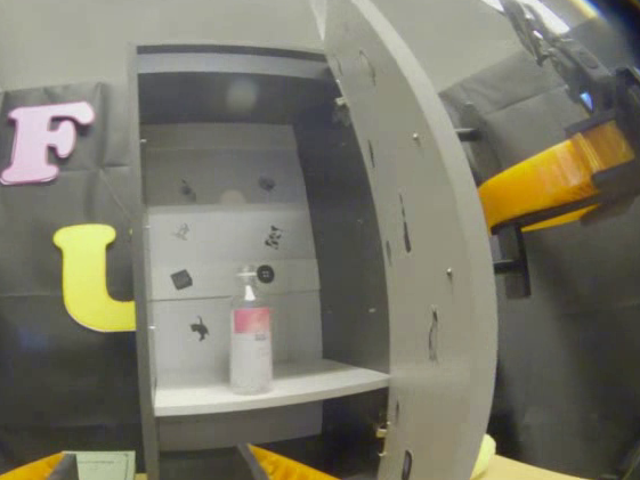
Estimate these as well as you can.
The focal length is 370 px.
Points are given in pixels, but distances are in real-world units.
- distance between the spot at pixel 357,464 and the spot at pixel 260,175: 75.0 cm
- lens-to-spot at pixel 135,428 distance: 71.3 cm
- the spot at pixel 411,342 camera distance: 49.6 cm
